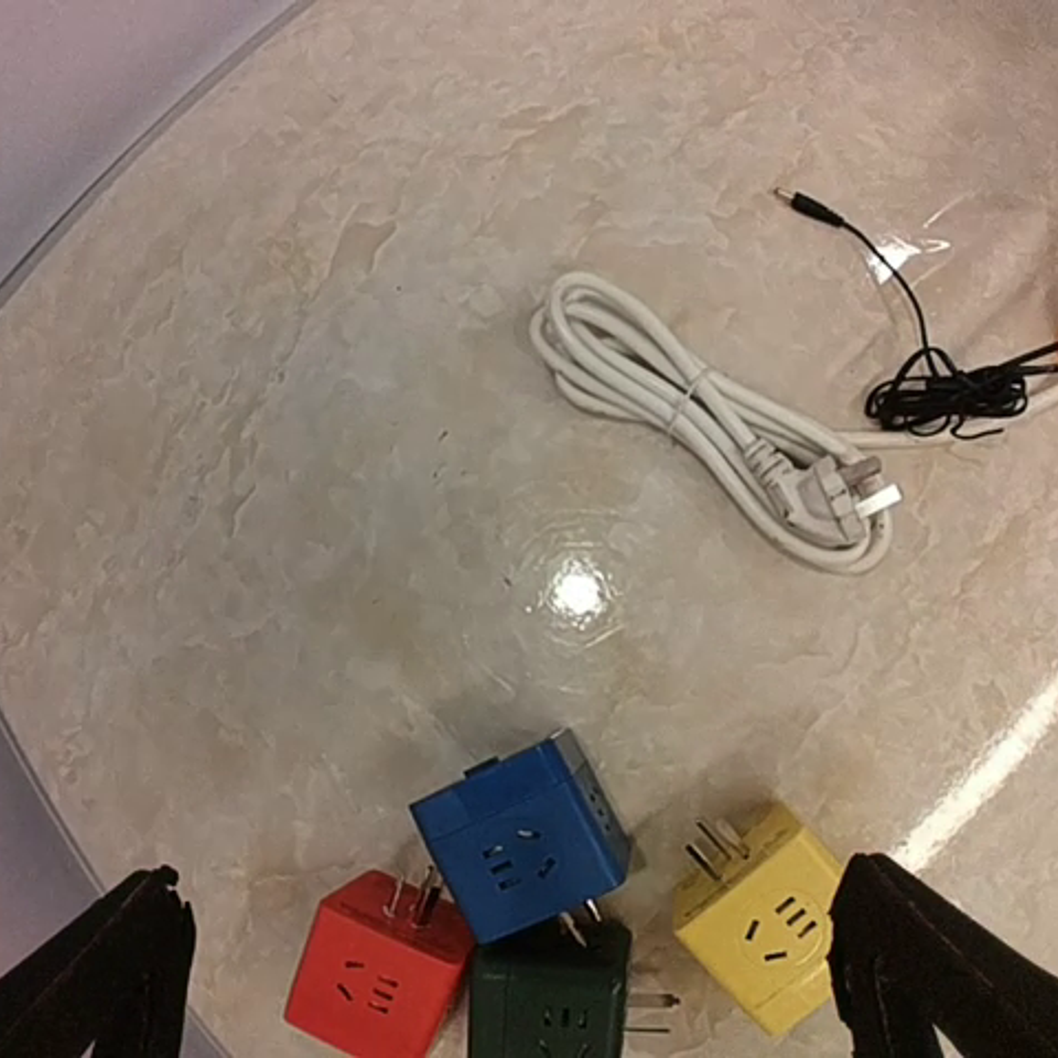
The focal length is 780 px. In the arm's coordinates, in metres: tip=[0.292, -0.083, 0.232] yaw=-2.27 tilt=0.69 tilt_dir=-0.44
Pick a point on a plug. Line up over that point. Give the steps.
Plug: pixel (386, 957)
Going straight down, the gripper lands at: (617, 763)
Gap right in the image ≈ -0.081 m
Gap up in the image ≈ -0.070 m
Image right, in the arm's axes = (cos(yaw), sin(yaw)) = (cos(-2.27), sin(-2.27)) = (-0.644, -0.765)
Image up, in the arm's axes = (-sin(yaw), cos(yaw)) = (0.765, -0.644)
Move = gap right * image right + gap up * image up = -0.081 * (-0.644, -0.765) + (-0.070) * (0.765, -0.644) = (-0.001, 0.107) m
New position = tip + move = (0.292, -0.083) + (-0.001, 0.107) = (0.291, 0.024) m
Distance to move = sqrt((-0.001)^2 + 0.107^2) = 0.107 m
Lined up before the move (within 0.02 m)? 0.107 >= 0.02, so no
